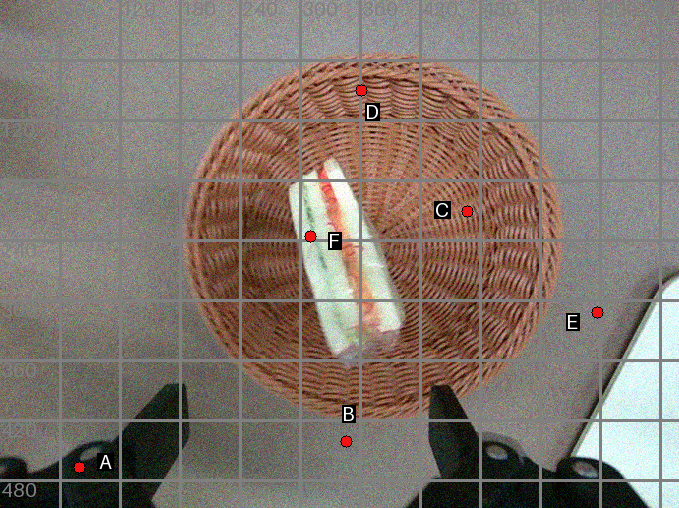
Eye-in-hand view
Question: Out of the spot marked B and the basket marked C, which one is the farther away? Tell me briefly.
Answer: The farther one is the spot marked B.

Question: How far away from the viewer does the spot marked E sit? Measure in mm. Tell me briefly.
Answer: 384 mm, roughly.

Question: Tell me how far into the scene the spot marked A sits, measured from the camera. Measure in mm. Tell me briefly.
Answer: The camera is 98 mm from the spot marked A.

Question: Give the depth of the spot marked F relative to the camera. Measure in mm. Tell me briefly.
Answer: The depth is 301 mm.

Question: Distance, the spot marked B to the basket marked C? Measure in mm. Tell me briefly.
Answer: About 266 mm.

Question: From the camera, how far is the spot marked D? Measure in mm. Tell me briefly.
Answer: The spot marked D sits about 308 mm away.

